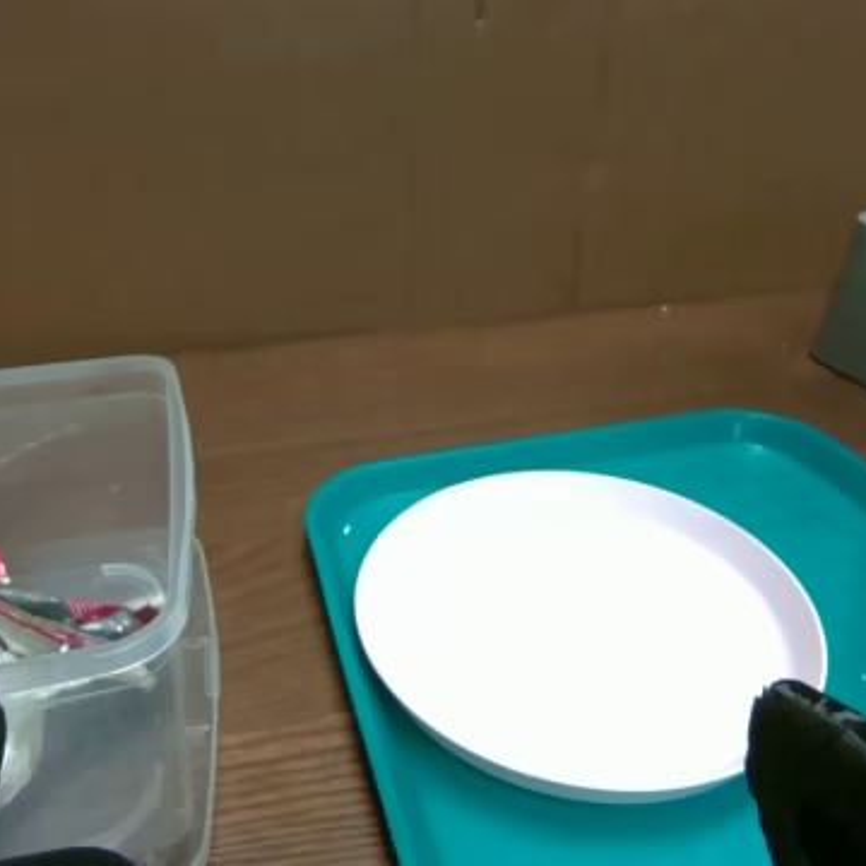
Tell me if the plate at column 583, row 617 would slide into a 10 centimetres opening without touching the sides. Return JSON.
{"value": false}

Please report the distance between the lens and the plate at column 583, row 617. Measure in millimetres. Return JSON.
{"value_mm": 339}

